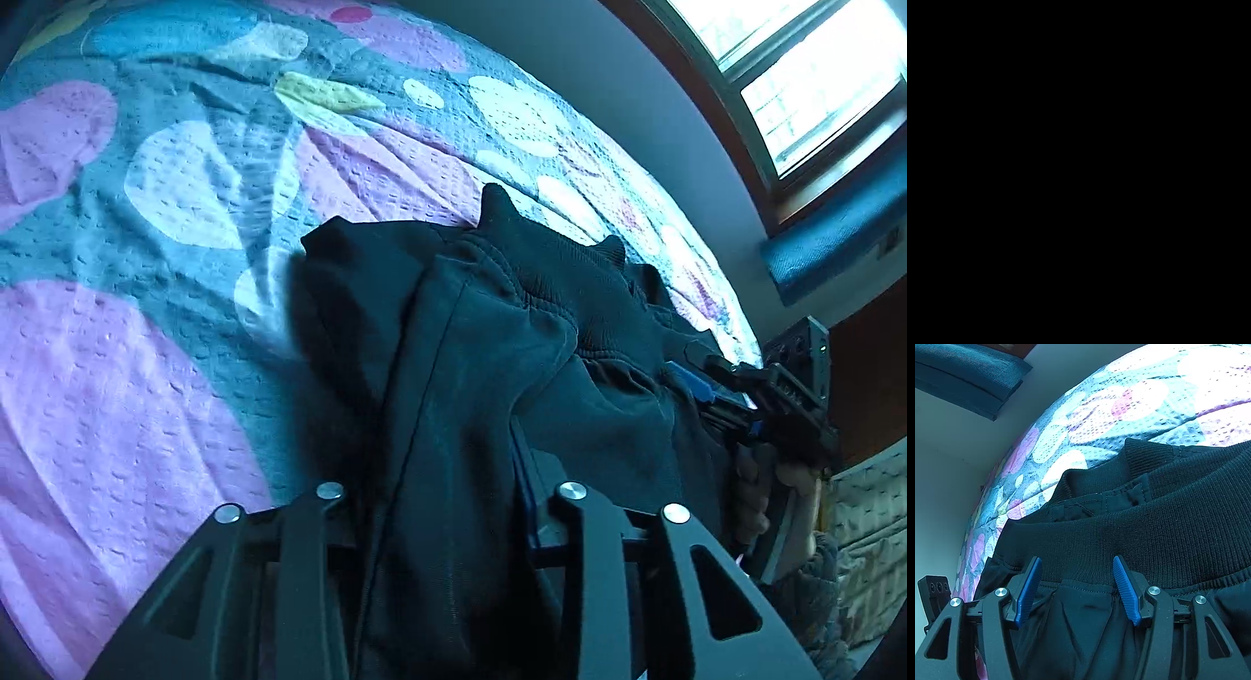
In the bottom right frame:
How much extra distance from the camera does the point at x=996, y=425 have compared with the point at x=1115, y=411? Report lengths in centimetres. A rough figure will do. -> 47
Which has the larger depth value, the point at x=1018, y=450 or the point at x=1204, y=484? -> point at x=1018, y=450
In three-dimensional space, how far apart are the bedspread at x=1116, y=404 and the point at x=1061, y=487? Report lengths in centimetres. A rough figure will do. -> 14
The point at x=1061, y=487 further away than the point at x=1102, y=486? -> yep
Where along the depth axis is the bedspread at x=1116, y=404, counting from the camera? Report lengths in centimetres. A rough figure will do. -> 20
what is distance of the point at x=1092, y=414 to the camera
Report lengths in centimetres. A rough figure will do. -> 23
